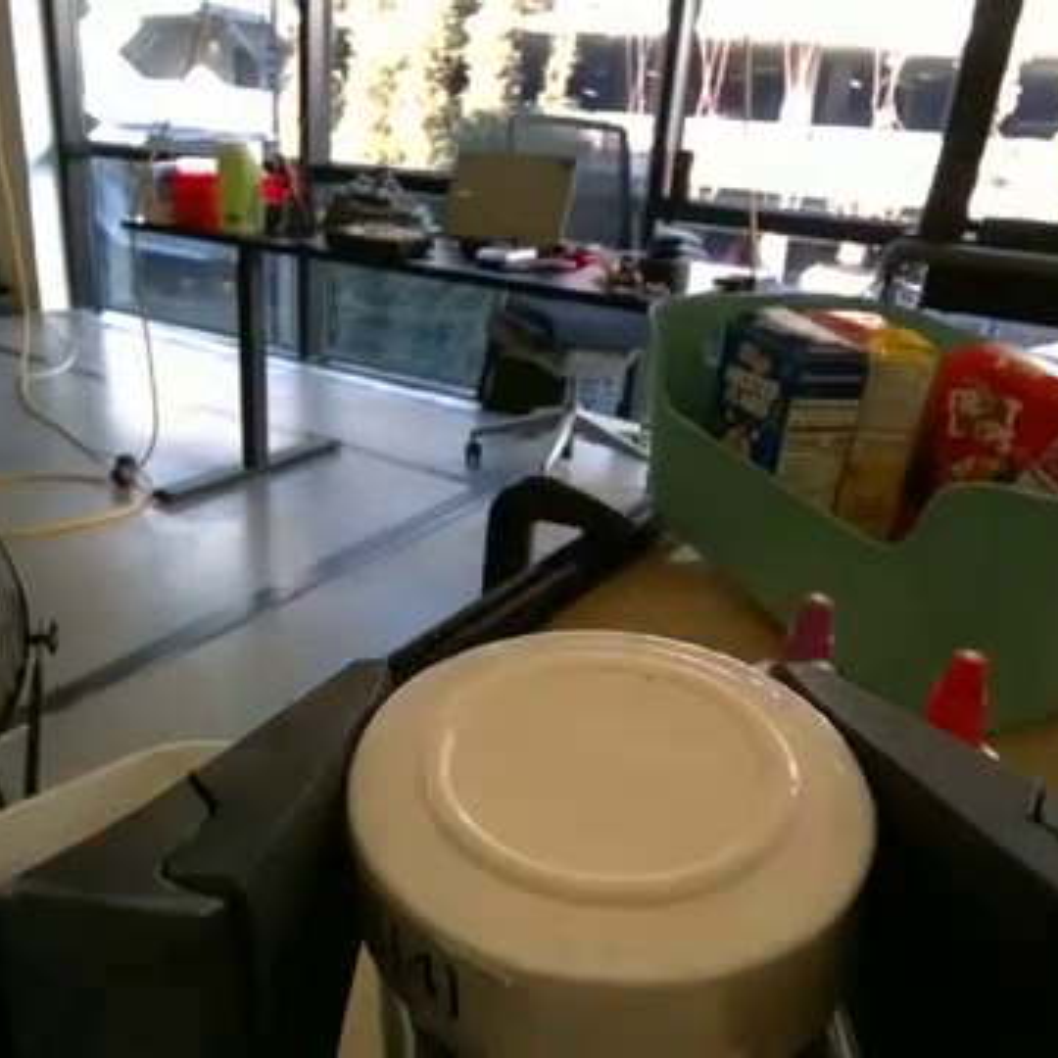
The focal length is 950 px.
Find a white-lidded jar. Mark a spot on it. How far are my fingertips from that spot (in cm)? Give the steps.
Where the fingertips would meet: pixel (578, 704), depth ≈ 11.0 cm
White-lidded jar: pixel (571, 809), depth ≈ 7.6 cm
Forward = object depth - fingertip depth = 7.6 - 11.0 = -3.4 cm
Right of the fingertips ≈ -0.4 cm
Down from the fingertips ≈ 0.3 cm
Straight-line distance = sqrt(forward^2 + right^2 + down^2) = sqrt((-3.4)^2 + (-0.4)^2 + 0.3^2) = 3.4 cm
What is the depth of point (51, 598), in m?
2.209
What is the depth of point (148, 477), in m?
2.891
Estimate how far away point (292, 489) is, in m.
2.979
